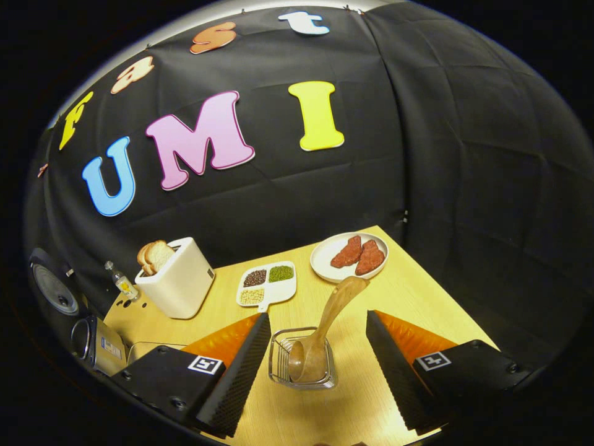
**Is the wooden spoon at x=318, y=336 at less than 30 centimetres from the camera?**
yes

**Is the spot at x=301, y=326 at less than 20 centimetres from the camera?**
no

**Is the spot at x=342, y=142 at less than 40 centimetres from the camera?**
no

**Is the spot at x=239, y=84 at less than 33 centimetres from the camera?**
no

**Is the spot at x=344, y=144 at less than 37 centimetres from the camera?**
no

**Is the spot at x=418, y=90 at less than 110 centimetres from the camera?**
yes

